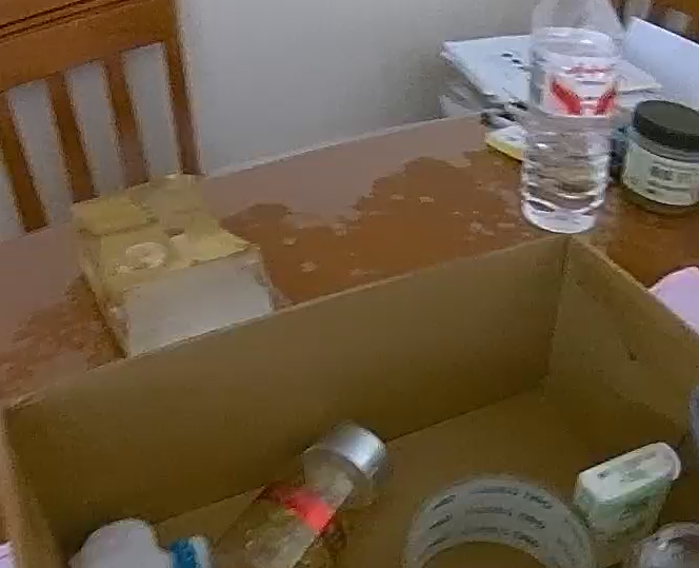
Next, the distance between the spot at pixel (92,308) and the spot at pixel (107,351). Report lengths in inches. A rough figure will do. roughly 2 inches
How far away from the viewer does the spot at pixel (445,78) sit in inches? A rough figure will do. I'd estimate 54 inches.
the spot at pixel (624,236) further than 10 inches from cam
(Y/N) Y
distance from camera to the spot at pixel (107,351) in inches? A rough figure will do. Close to 19 inches.
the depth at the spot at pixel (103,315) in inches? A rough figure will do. The camera is 20 inches from the spot at pixel (103,315).
